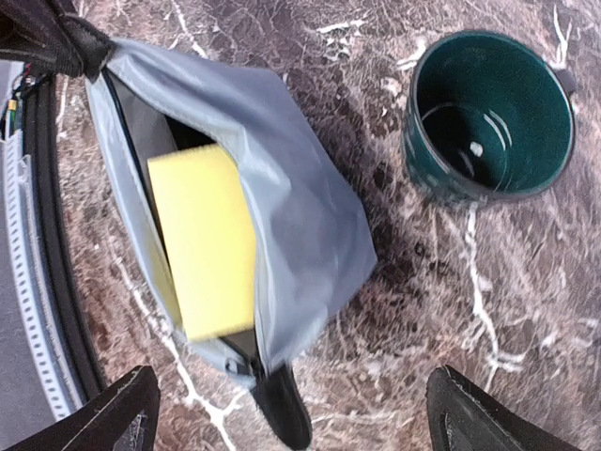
**Question:** Suppose the dark green cup at column 489, row 127 leans over sideways onto the grey pouch at column 160, row 101. Which side of the dark green cup at column 489, row 127 should be propped, left or right, camera's view?
**Answer:** left

**Question:** Would pulling the dark green cup at column 489, row 127 toward the grey pouch at column 160, row 101 mean dragging it to the right in the image?
**Answer:** no

**Question:** Ranking the objects by how close they appear to the image's bottom edge, closest first, does the dark green cup at column 489, row 127 rank above the yellow block at column 209, row 237?
**Answer:** no

**Question:** After a quarter turn clockwise of the image, which of the yellow block at column 209, row 237 or the dark green cup at column 489, row 127 lies closer to the right edge?
**Answer:** the dark green cup

**Question:** Which way, left or right, should the yellow block at column 209, row 237 be pushed, as seen from the camera, to bring it to the middle of the picture?
**Answer:** right

**Question:** Sorting items by how far they are from the camera, farthest first, does the dark green cup at column 489, row 127 come after the grey pouch at column 160, row 101?
**Answer:** no

